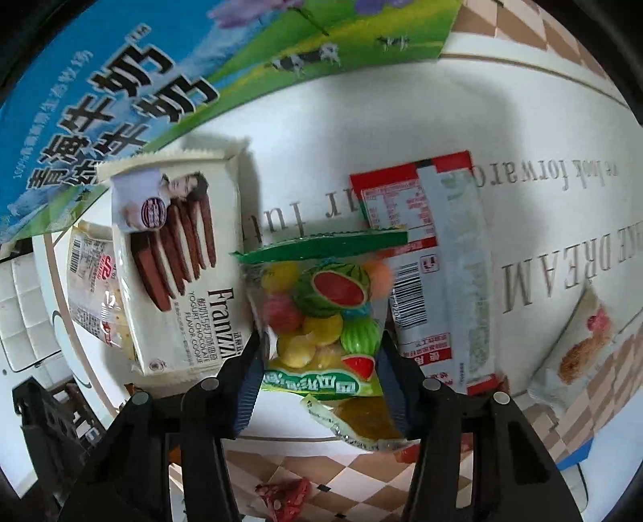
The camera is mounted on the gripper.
**Question:** Is the spot at (361, 482) nearer to the point the photo was taken from than the point at (330, 219)? True or false?
**Answer:** false

**Question:** Depth to the point at (429, 166), please. I need it in m.
**Answer:** Roughly 0.121 m from the viewpoint.

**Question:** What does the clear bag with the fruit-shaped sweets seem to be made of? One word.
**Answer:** Plastic

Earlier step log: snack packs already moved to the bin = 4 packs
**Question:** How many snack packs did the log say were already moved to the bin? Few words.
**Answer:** 4 packs

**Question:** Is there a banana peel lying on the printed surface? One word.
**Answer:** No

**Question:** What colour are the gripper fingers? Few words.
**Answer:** Black

